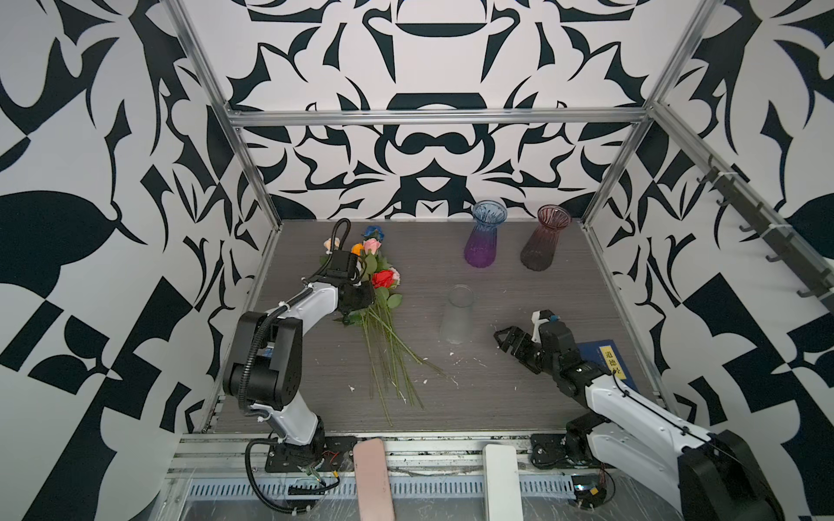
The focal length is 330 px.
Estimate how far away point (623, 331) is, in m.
0.961
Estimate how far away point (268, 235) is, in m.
1.266
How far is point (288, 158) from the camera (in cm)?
108.7
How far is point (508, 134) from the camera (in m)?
1.030
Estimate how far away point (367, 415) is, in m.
0.815
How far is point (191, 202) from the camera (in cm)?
82.8
